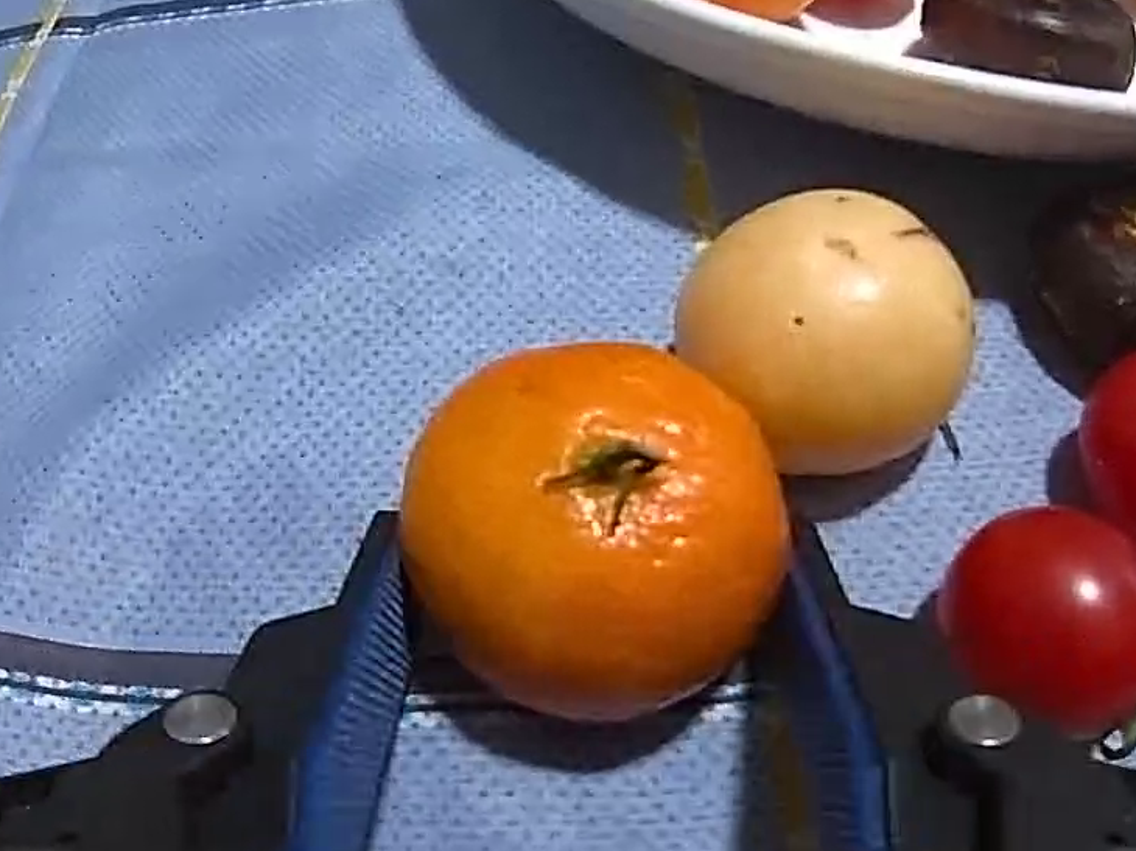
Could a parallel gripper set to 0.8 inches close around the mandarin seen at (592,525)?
Nope.
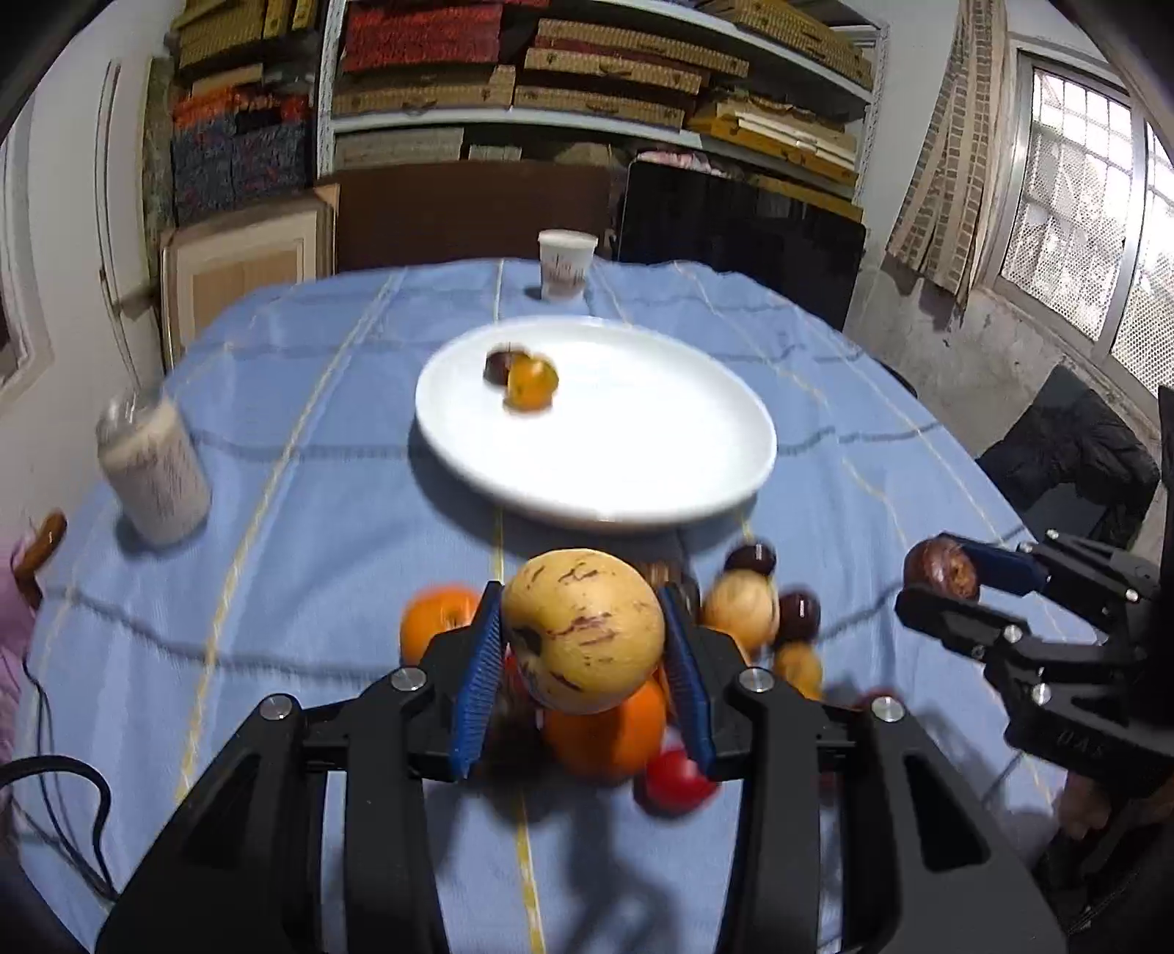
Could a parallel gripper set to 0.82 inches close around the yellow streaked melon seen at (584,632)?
Nope.
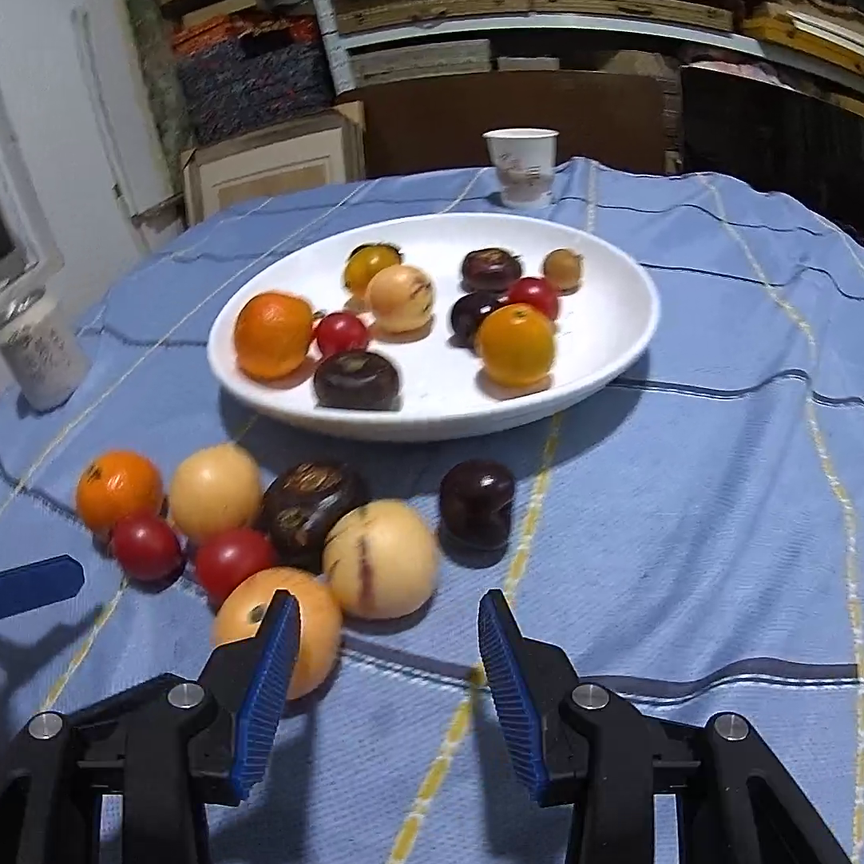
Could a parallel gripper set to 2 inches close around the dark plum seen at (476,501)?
Yep.
